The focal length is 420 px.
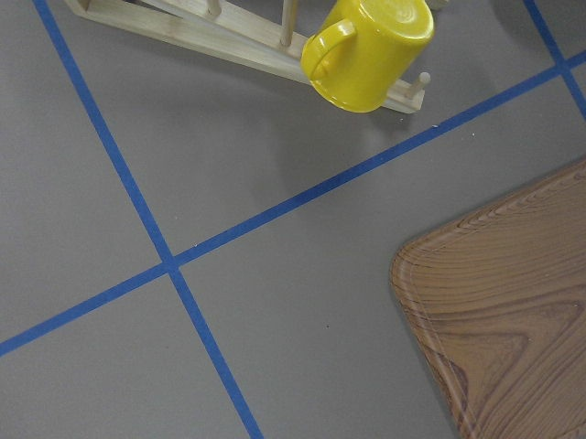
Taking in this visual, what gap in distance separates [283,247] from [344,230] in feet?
0.185

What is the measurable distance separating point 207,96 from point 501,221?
28.0 cm

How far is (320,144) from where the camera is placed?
378 mm

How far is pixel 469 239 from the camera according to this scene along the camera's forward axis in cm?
36.9

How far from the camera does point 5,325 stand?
1.168ft

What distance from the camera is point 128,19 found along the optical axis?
35.9 cm

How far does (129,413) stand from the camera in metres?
0.359

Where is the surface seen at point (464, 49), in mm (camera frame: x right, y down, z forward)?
(157, -157, 389)

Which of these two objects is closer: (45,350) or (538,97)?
(45,350)

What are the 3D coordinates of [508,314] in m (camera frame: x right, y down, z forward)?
(0.187, 0.081, 0.368)

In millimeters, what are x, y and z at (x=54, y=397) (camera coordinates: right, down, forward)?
(-201, 148, 356)

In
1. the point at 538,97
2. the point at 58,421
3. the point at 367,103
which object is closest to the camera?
the point at 367,103

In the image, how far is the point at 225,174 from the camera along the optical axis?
372 mm

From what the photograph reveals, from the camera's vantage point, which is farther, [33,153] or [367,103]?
[33,153]

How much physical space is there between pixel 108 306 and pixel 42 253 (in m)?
0.072

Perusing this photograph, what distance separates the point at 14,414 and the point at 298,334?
0.812ft

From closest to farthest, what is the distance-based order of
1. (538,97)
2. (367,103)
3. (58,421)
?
(367,103)
(58,421)
(538,97)

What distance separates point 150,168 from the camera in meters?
0.368

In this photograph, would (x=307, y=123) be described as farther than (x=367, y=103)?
Yes

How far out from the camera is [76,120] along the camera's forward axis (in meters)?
0.366

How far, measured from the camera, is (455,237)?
0.369 m

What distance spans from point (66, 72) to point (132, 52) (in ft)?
0.194

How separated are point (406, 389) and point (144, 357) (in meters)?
0.229
